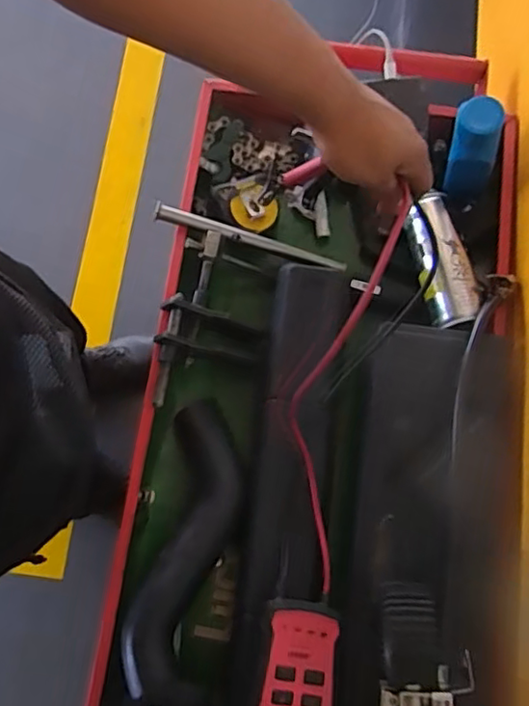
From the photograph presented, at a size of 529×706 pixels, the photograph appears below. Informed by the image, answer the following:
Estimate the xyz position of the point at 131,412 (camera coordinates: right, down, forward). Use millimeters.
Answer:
(-280, 124, 1284)

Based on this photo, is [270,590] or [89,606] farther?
[89,606]

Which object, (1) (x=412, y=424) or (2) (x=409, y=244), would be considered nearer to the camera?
(1) (x=412, y=424)

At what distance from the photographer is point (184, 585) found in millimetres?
571

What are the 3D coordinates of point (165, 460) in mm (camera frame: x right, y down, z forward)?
(-103, 111, 634)

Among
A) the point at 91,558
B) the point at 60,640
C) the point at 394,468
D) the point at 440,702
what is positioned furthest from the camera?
the point at 91,558

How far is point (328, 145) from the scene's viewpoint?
1.553 feet

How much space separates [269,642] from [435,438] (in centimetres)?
23.2

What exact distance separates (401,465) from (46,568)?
924mm

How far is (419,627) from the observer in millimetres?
468

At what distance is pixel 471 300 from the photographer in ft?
2.017

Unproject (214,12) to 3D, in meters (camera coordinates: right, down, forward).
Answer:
(-0.029, -0.195, 0.352)

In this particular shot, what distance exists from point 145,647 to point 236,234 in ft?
1.320

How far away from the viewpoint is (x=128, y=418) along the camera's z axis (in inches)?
50.48

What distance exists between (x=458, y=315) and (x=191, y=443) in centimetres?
29.0

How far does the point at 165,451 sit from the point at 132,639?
0.592ft

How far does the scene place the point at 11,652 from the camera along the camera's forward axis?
988 mm

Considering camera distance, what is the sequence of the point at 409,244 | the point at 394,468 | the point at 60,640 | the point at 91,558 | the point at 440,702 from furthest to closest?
the point at 91,558
the point at 60,640
the point at 409,244
the point at 394,468
the point at 440,702

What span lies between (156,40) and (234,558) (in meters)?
0.466

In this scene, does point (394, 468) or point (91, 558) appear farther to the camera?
point (91, 558)

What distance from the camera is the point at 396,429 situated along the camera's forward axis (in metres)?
0.582

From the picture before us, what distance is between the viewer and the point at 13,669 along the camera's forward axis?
95.6cm

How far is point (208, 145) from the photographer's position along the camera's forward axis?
2.282 ft
